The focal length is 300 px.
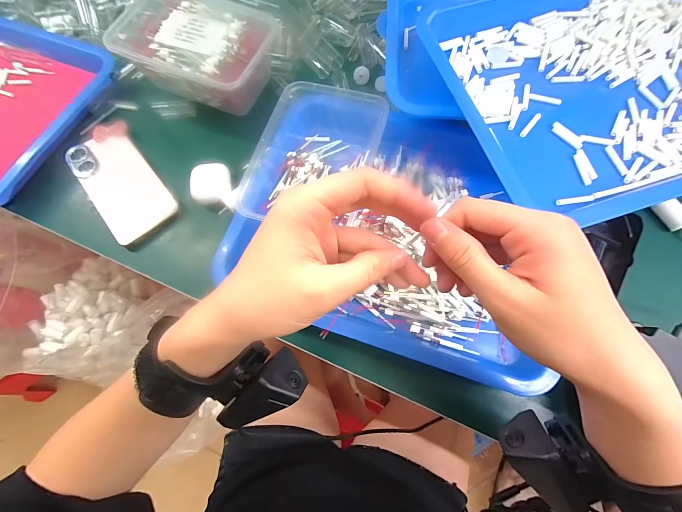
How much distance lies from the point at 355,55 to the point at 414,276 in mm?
381

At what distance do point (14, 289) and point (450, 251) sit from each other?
91.5cm

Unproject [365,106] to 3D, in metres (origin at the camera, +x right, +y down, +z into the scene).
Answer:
(0.032, -0.194, 0.392)

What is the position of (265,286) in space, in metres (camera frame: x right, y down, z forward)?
(-0.036, 0.015, 0.144)

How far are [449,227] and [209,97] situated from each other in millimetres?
345

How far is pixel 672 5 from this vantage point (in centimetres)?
32.2

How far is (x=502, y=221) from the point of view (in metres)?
0.151

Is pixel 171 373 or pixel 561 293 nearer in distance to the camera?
pixel 561 293

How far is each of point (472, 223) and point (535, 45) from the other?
11.36 inches

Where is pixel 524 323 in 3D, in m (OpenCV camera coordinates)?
(0.088, 0.033, 0.145)

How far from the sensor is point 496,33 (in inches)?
12.76

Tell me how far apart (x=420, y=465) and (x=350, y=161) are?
1.433 ft

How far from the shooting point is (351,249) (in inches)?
7.31

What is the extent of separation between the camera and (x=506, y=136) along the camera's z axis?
0.285 metres

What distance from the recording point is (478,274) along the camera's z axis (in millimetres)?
152

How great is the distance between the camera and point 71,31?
415 mm

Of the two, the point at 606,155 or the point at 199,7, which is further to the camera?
the point at 199,7

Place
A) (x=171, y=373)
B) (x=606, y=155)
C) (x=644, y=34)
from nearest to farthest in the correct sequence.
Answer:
(x=171, y=373), (x=606, y=155), (x=644, y=34)

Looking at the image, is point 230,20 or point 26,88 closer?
point 230,20

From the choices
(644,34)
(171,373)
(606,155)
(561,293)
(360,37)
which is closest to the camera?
(561,293)

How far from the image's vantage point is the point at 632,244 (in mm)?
301

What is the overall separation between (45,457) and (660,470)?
1.112 ft

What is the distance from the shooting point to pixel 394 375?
0.298 meters
